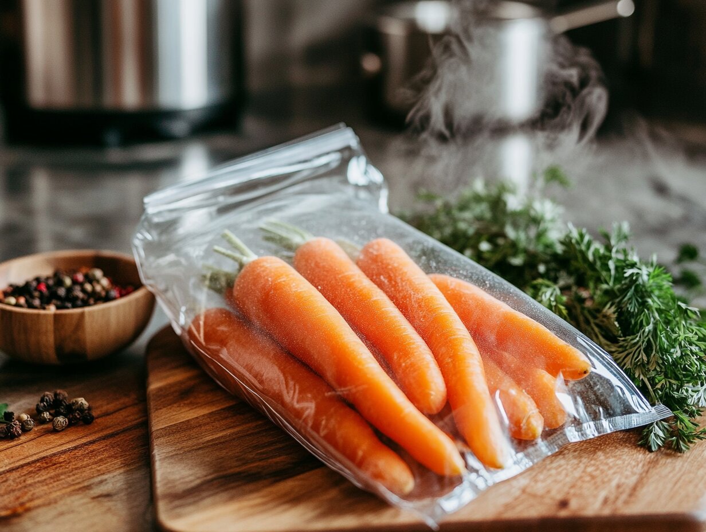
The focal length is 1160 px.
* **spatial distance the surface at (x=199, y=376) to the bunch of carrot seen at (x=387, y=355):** 0.12m
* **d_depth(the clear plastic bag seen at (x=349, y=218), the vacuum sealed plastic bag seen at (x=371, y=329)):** 0.09m
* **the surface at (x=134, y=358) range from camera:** 0.64m
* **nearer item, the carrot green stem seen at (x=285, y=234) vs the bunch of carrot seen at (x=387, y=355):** the bunch of carrot
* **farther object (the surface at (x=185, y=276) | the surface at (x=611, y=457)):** the surface at (x=185, y=276)
